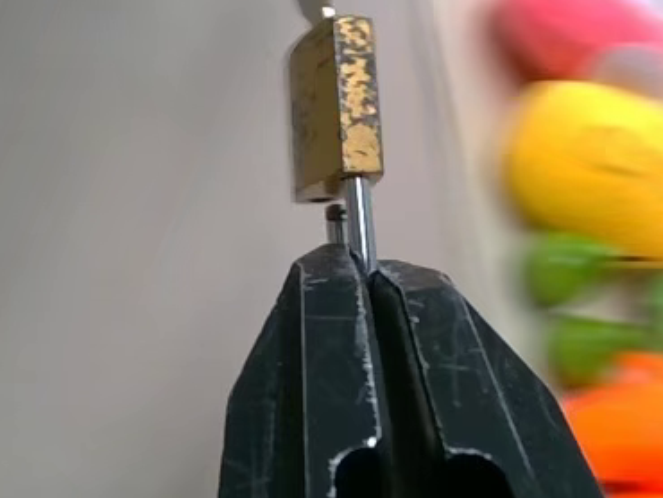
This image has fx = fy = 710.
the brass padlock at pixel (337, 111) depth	10.2 centimeters.
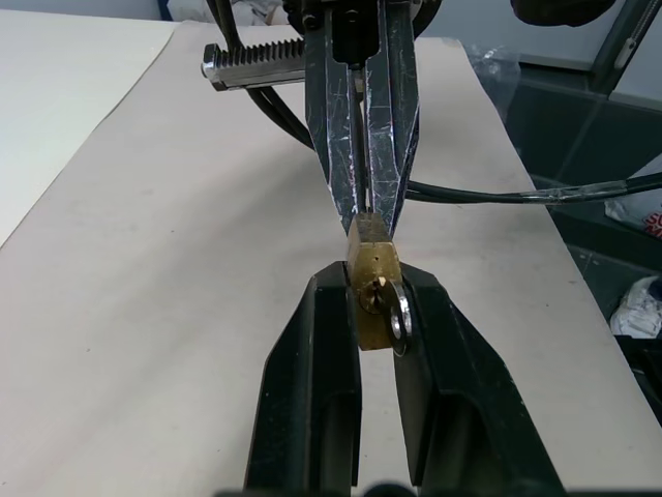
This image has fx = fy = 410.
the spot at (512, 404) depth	6.2 centimeters.
